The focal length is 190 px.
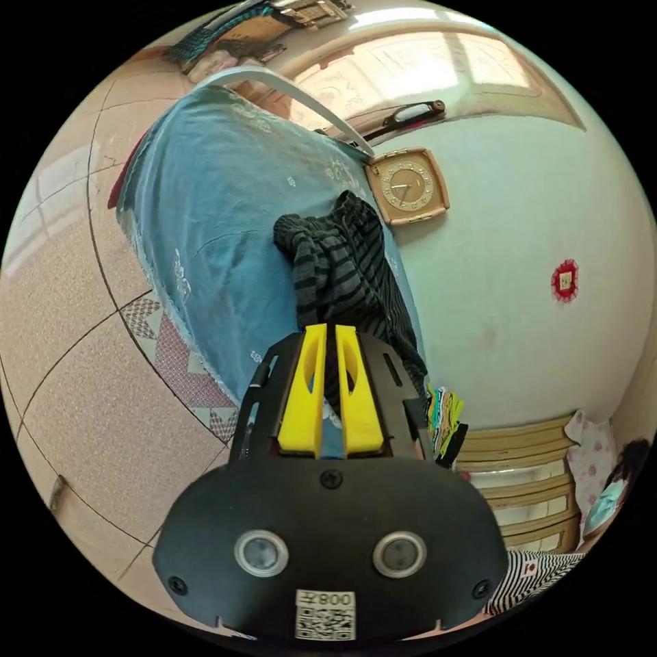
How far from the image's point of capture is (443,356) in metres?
1.411

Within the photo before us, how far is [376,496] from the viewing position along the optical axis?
43 mm

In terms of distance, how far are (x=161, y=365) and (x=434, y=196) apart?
1.573 metres

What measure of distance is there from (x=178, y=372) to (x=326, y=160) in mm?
989

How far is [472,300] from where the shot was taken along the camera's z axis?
1.080 m

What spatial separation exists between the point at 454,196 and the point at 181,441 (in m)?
1.860

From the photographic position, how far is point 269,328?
1.013 feet

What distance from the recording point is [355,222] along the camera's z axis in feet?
1.602

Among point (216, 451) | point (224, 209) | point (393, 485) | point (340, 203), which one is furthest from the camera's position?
point (216, 451)

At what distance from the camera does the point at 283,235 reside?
0.288m

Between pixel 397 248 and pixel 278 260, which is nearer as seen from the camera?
pixel 278 260

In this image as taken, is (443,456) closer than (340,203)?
No

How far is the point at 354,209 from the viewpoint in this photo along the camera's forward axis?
482mm

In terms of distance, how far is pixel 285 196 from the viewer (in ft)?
1.076

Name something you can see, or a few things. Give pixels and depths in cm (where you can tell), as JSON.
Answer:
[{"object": "blue bedspread", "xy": [219, 226], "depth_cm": 22.7}, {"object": "wall clock", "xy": [408, 186], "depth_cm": 84.0}, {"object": "striped pants", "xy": [342, 274]}]

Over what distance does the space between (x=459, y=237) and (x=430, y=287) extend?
38.4 cm

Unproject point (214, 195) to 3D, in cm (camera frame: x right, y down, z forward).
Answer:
(-17.3, -20.4, 20.9)

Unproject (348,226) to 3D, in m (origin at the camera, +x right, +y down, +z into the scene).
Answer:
(0.042, -0.275, 0.448)
